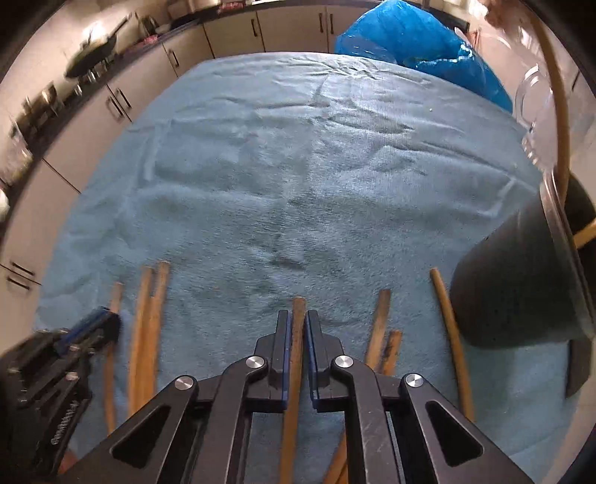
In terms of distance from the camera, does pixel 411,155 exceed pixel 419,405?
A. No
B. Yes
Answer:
B
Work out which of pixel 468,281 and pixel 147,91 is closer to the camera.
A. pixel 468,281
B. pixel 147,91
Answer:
A
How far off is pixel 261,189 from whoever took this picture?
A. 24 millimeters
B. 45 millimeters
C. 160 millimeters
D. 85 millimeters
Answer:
C
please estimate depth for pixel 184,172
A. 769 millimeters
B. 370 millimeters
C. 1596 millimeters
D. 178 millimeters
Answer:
D
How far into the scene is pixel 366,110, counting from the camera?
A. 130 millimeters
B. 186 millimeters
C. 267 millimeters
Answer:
B
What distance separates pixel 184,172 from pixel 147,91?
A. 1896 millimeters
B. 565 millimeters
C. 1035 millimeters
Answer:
C
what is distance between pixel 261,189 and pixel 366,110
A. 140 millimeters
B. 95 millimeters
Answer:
A
